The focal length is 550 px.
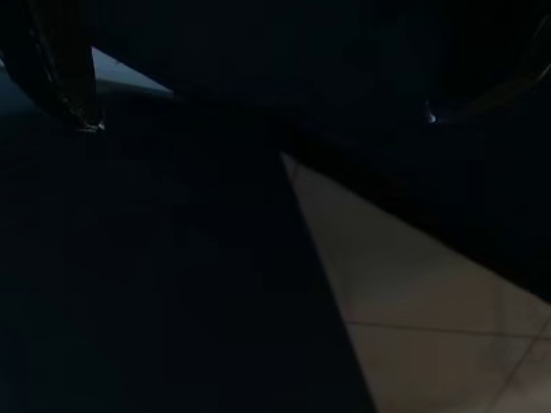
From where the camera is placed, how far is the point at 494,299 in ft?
3.589

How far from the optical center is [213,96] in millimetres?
742

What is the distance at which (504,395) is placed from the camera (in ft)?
4.169

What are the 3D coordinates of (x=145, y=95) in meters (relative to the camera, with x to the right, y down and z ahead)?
(-0.170, -0.146, 0.714)

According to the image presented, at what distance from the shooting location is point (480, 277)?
3.458 feet

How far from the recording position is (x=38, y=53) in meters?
0.078

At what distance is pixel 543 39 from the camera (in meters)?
0.086

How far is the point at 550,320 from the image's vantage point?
45.49 inches

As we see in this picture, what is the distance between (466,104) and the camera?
0.107 metres

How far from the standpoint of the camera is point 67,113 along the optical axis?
0.096 meters

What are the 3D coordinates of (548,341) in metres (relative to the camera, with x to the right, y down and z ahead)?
(0.553, 0.274, 1.191)

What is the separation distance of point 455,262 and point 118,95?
0.658 meters

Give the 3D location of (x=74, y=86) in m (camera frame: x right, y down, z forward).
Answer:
(-0.034, -0.020, 0.092)
